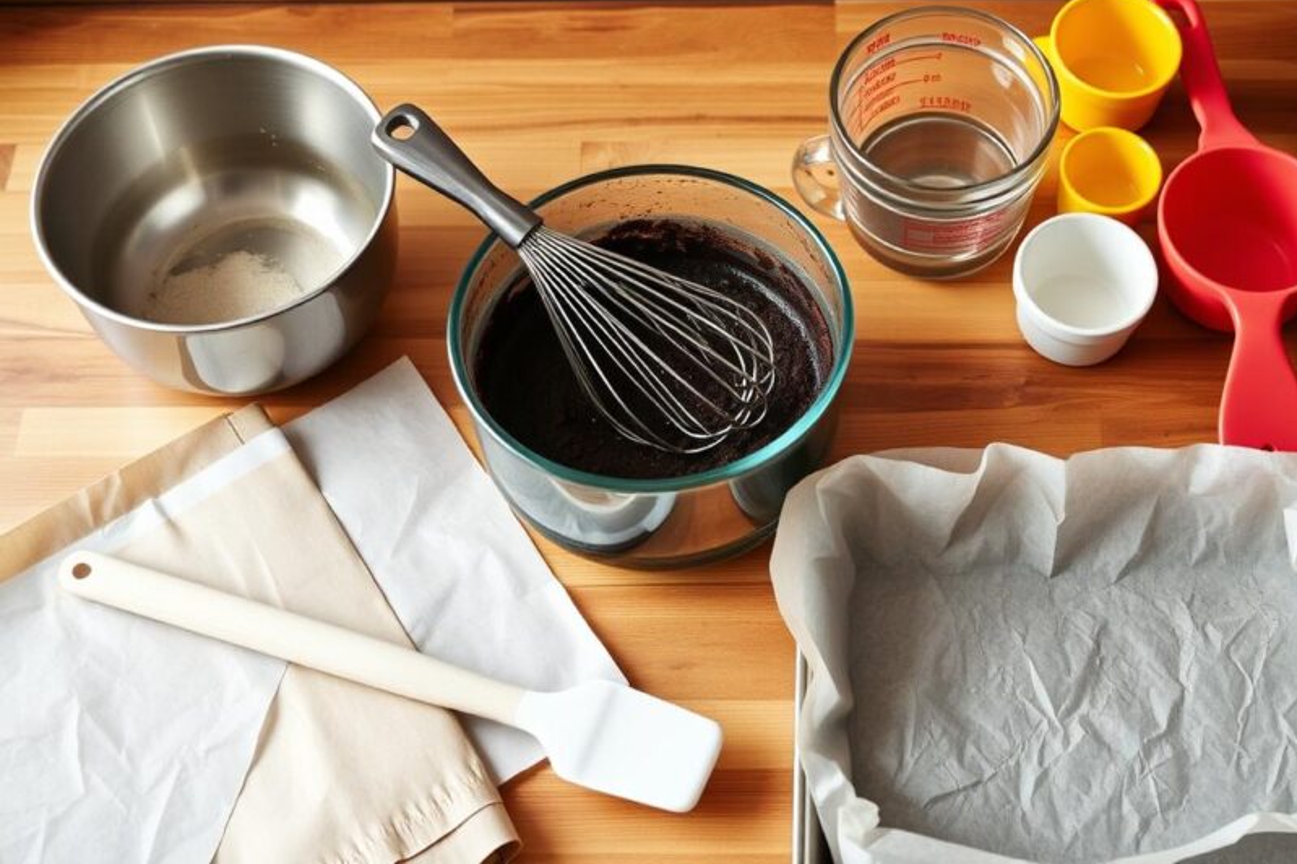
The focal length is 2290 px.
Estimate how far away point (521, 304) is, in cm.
100.0
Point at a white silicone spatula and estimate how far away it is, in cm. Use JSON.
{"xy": [562, 721], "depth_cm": 93.3}
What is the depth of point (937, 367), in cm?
104.5
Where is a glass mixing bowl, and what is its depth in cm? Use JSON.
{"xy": [659, 502], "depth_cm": 93.2}
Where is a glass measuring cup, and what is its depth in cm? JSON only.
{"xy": [935, 137], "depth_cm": 110.0}
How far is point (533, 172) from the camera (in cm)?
109.2
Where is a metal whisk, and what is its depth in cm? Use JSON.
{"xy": [611, 309], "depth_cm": 99.8}
